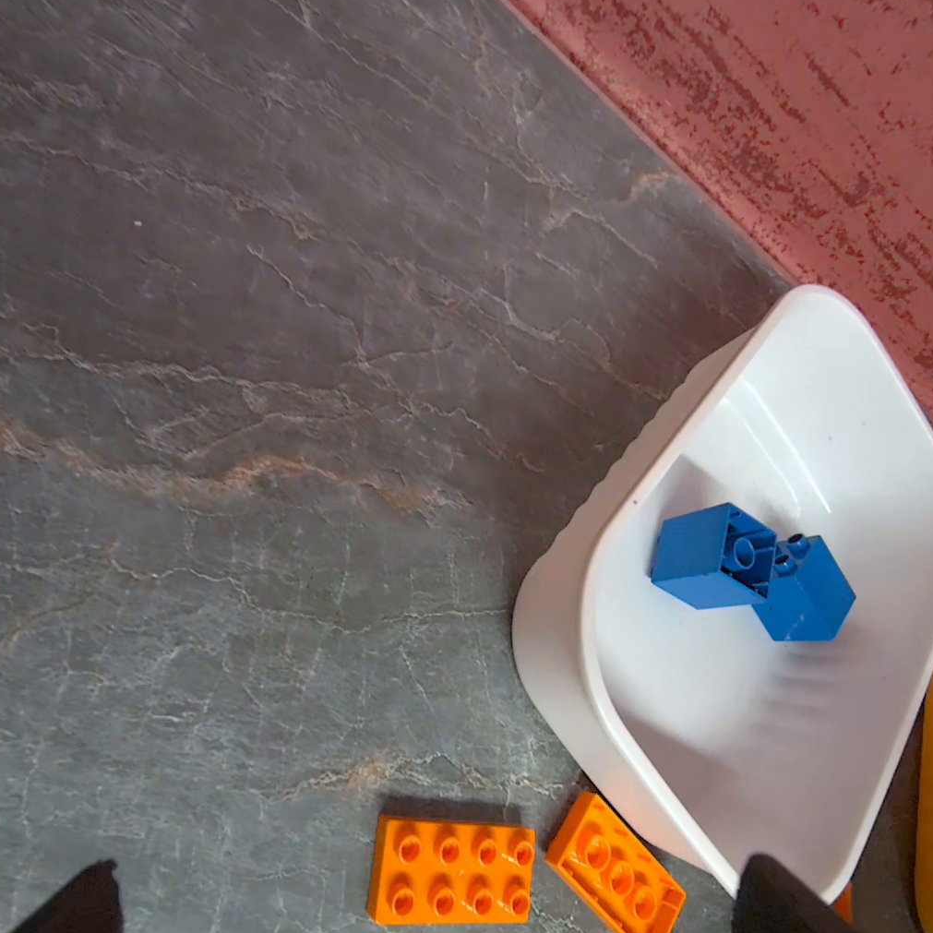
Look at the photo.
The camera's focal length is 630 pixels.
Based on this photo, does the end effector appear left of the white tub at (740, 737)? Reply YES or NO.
YES
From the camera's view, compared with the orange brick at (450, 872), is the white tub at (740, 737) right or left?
right
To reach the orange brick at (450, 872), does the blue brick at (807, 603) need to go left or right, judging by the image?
left
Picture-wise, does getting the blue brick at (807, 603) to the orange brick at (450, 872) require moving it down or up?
down
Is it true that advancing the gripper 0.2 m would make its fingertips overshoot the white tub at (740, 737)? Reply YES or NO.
YES
